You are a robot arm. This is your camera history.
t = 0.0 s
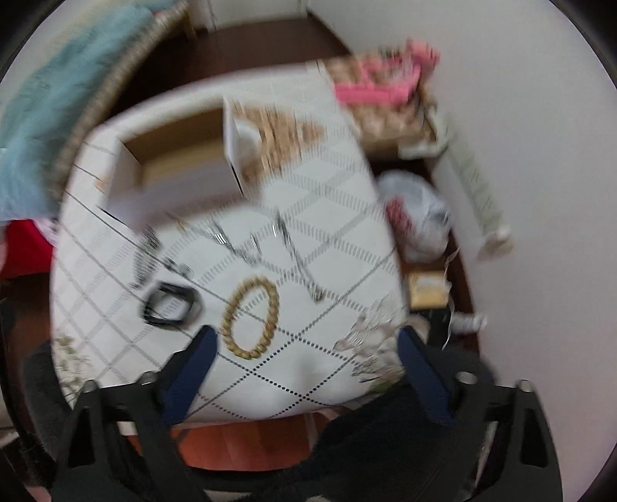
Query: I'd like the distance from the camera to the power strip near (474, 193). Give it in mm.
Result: 533
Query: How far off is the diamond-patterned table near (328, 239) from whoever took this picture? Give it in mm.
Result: 274
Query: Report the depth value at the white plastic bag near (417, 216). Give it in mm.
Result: 575
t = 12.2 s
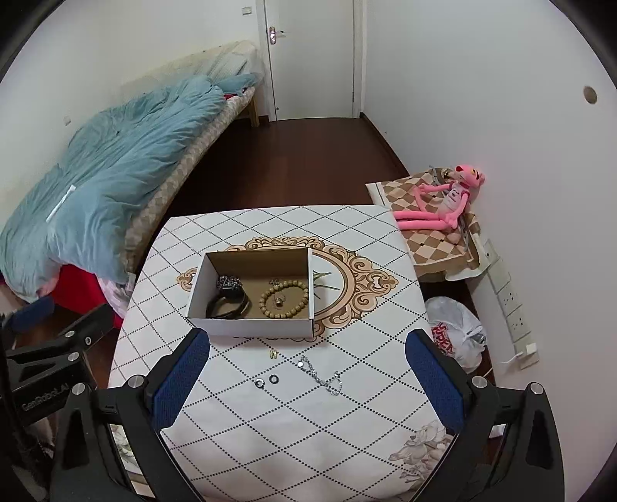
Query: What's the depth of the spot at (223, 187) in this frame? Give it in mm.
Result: 1382
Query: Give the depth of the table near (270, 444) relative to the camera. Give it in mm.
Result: 247
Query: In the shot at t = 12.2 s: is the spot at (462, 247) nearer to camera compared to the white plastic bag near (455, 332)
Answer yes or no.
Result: No
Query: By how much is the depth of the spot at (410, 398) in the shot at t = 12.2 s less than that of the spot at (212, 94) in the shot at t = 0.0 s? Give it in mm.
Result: 69
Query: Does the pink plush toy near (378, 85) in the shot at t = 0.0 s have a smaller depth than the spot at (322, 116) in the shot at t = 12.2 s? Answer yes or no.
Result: Yes
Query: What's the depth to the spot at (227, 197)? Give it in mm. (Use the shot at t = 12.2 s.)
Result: 1310
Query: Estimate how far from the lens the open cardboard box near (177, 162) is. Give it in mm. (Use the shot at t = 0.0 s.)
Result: 296
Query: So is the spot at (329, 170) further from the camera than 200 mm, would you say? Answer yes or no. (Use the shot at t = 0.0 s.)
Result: Yes
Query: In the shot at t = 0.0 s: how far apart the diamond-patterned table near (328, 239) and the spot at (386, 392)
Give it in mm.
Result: 189
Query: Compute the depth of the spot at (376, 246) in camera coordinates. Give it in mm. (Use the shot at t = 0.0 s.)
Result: 274
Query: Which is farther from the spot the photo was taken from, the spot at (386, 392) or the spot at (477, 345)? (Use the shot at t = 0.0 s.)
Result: spot at (477, 345)
